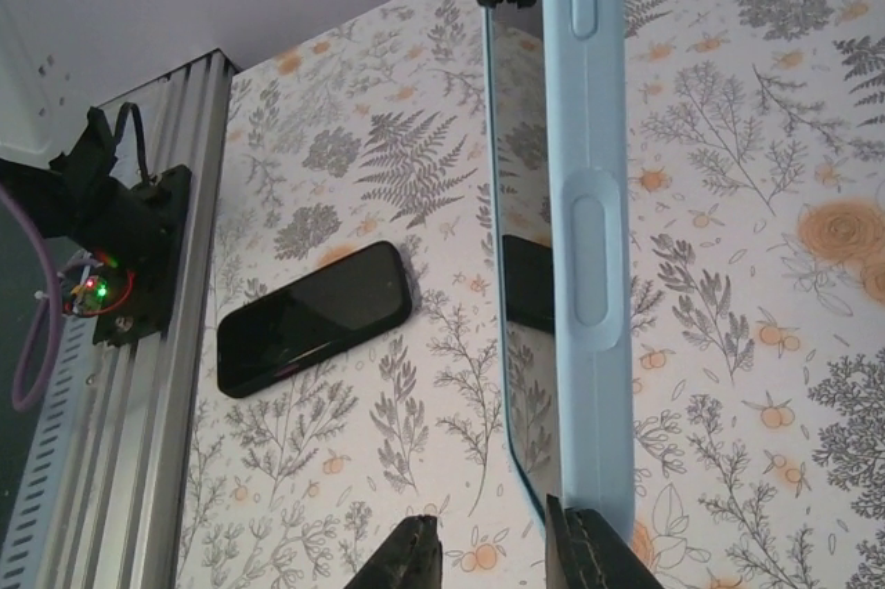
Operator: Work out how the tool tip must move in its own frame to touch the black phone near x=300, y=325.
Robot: Left: 14.7 cm; down: 10.3 cm; forward: 31.2 cm.
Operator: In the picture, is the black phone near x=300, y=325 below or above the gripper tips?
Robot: Above.
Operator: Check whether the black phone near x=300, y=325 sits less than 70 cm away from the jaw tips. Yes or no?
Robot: Yes.
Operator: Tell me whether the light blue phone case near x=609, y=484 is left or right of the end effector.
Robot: Right.
